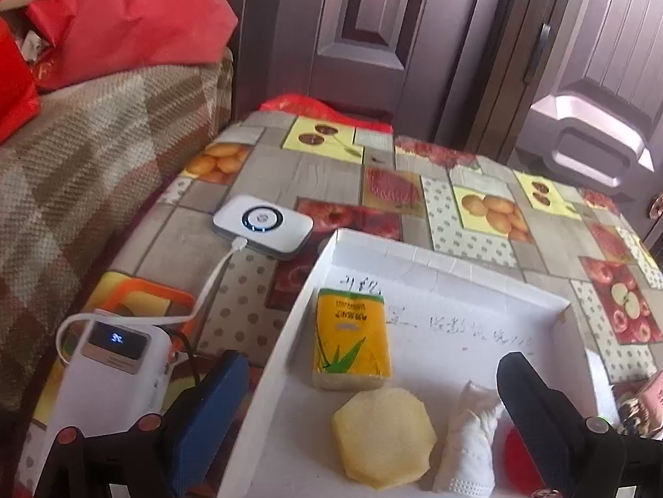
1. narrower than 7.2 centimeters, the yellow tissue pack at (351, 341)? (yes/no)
Yes.
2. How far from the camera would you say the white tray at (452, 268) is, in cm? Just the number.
30.0
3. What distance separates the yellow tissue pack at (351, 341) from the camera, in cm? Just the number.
22.4
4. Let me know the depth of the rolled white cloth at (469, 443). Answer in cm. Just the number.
18.4
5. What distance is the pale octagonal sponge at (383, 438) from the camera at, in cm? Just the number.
18.5
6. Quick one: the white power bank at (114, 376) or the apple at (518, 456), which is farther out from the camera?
apple
